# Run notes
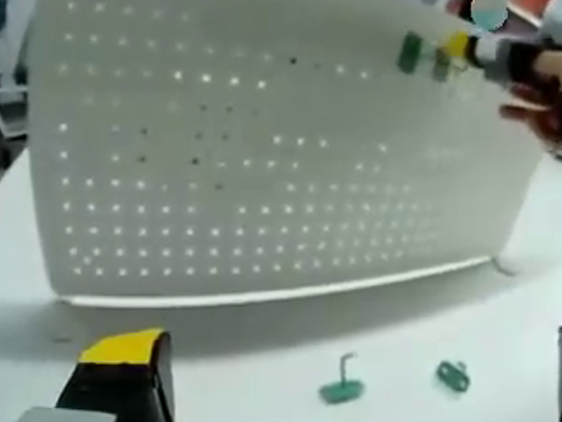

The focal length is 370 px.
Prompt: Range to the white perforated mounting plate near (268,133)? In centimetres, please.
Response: Roughly 35.3 cm from the viewpoint.

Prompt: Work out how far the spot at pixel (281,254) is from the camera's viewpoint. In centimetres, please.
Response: I'd estimate 43.3 cm.

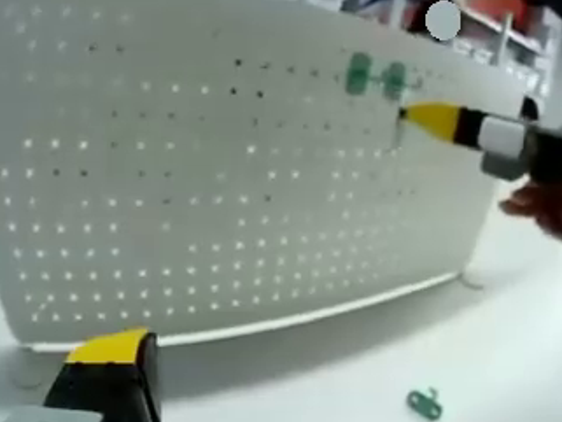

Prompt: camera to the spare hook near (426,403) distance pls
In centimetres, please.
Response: It's roughly 34.2 cm from the lens.

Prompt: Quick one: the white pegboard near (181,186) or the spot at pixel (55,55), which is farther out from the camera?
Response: The white pegboard near (181,186) is the more distant one.

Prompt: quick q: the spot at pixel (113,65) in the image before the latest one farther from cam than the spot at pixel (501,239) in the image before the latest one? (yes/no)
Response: No

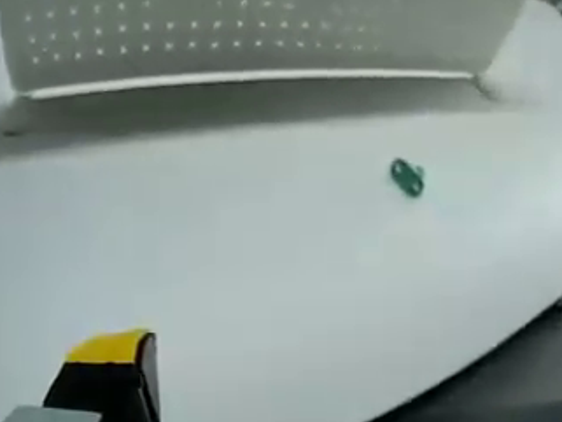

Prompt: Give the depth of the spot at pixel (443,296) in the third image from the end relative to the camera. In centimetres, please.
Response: Somewhere near 50.3 cm.

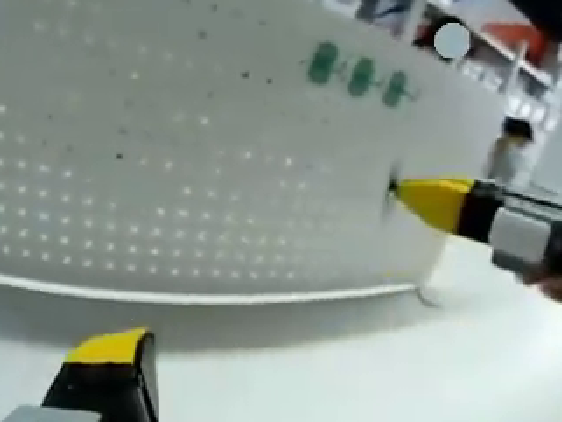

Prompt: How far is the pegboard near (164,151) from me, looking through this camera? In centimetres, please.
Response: Looks like 34.9 cm.

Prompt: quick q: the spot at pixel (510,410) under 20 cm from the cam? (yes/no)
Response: No

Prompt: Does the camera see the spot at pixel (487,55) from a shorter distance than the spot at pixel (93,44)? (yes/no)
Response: No

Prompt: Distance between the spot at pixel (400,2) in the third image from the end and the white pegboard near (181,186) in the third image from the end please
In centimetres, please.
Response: About 260.9 cm.

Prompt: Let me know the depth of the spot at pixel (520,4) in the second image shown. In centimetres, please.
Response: I'd say 354.9 cm.

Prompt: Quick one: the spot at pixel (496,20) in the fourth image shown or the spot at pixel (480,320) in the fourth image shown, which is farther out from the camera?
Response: I think the spot at pixel (496,20) in the fourth image shown.

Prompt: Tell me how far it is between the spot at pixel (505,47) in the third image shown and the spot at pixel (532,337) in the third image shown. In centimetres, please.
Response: Just about 72.1 cm.

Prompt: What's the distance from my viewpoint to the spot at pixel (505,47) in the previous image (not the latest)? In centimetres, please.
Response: Around 70.0 cm.

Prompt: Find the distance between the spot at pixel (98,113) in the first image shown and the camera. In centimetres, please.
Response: That's 29.3 cm.

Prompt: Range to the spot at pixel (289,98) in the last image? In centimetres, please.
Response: It's roughly 36.7 cm from the lens.

